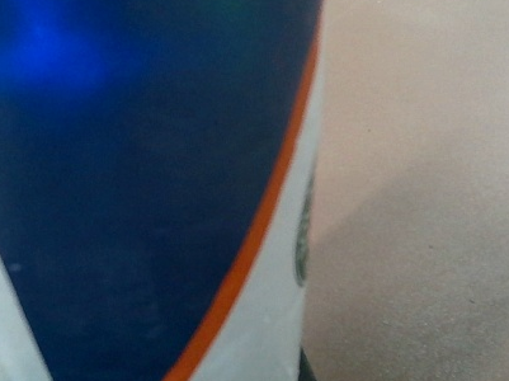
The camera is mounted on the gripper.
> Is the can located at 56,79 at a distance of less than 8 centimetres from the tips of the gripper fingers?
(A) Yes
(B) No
(B)
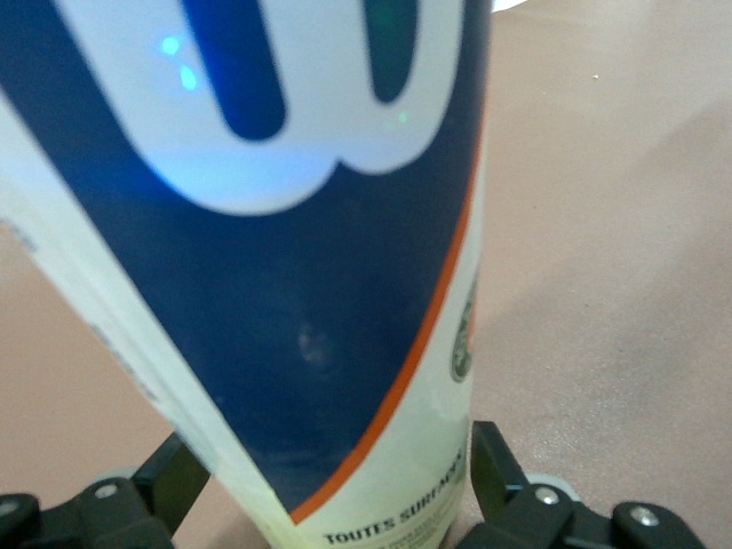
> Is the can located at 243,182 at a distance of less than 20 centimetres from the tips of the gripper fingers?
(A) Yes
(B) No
(A)
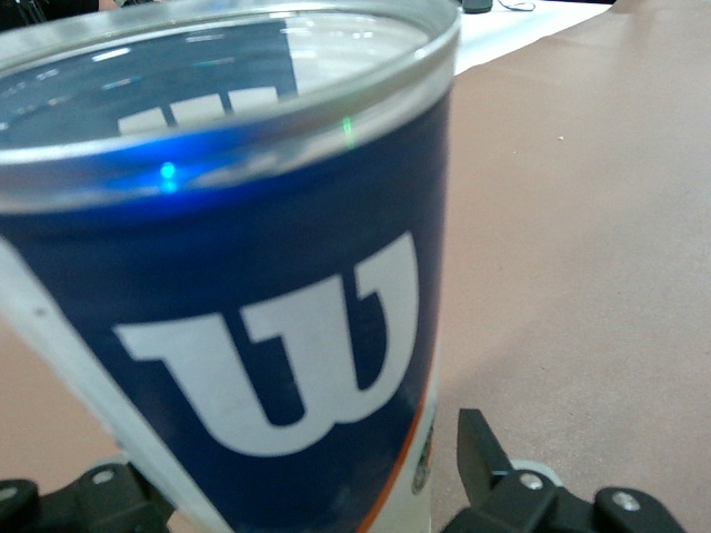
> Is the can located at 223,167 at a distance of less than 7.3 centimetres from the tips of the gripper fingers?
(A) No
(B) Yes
(A)
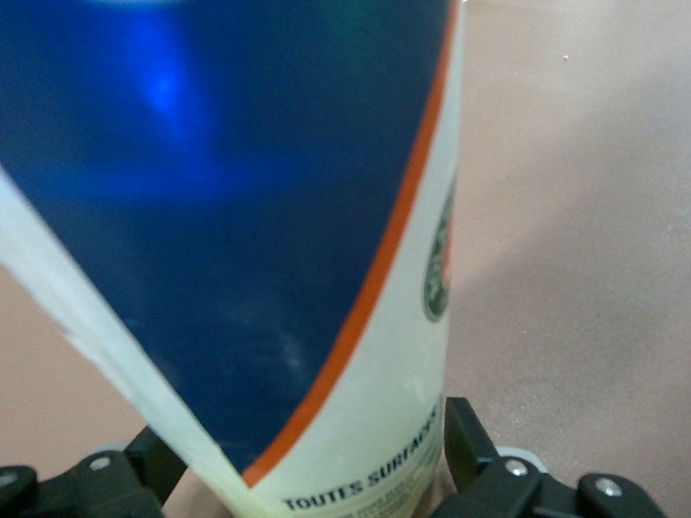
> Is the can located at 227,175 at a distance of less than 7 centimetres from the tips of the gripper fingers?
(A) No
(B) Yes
(A)
